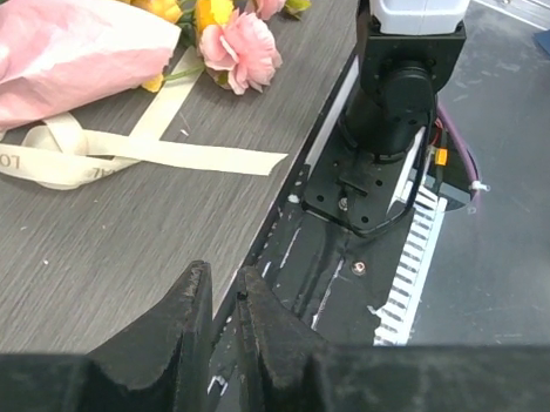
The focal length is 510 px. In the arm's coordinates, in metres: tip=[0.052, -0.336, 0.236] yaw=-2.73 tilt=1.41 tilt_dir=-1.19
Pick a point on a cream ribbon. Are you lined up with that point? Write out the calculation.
Cream ribbon: at (52, 160)
Where the gripper would land if it went straight down: (176, 408)
Gap right in the image ≈ -0.107 m
Gap up in the image ≈ 0.175 m
Image right, in the arm's axes = (cos(yaw), sin(yaw)) = (cos(-2.73), sin(-2.73)) = (-0.916, -0.400)
Image up, in the arm's axes = (-sin(yaw), cos(yaw)) = (0.400, -0.916)
Move = gap right × image right + gap up × image up = -0.107 × (-0.916, -0.400) + 0.175 × (0.400, -0.916) = (0.168, -0.117) m
New position = tip + move = (0.052, -0.336) + (0.168, -0.117) = (0.220, -0.453) m
Distance to move = √(0.168² + (-0.117)²) = 0.205 m
Lined up (within 0.02 m)? 0.205 ≥ 0.02, so no
